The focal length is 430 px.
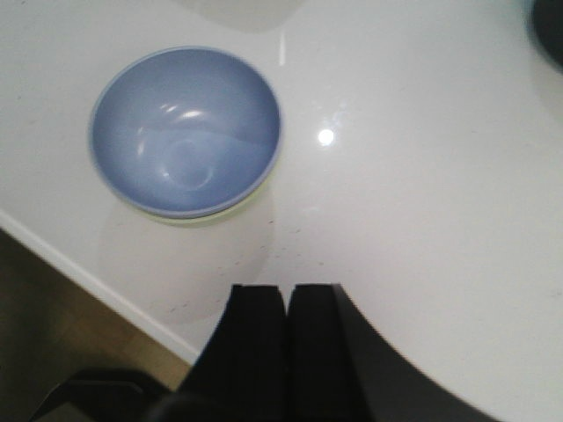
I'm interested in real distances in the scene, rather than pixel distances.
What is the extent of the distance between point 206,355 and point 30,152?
367 mm

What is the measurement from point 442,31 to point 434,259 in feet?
0.782

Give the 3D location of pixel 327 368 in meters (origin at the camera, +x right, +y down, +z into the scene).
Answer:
(0.009, 0.032, 0.084)

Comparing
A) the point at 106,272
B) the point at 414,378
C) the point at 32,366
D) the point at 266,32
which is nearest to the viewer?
the point at 414,378

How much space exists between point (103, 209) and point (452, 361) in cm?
29.2

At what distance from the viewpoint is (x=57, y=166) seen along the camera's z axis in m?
0.376

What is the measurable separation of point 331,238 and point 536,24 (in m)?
0.301

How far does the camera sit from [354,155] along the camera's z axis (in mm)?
378

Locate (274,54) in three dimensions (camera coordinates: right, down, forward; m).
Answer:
(-0.005, -0.143, 0.425)

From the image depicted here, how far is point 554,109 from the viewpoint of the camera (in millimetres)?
395

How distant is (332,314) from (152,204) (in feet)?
0.786

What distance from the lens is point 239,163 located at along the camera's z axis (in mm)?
350

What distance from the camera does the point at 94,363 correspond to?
0.990 metres

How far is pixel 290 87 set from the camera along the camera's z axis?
1.342ft

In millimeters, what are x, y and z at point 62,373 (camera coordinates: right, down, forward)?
(-487, 388, 983)

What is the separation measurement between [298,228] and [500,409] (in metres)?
0.187

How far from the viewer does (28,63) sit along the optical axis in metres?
0.421

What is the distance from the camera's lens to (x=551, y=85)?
0.405m

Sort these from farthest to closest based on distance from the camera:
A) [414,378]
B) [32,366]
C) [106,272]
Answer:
1. [32,366]
2. [106,272]
3. [414,378]

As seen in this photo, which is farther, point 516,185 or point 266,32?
point 266,32

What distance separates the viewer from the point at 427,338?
1.033ft

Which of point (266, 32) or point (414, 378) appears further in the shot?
point (266, 32)

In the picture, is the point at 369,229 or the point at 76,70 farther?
the point at 76,70
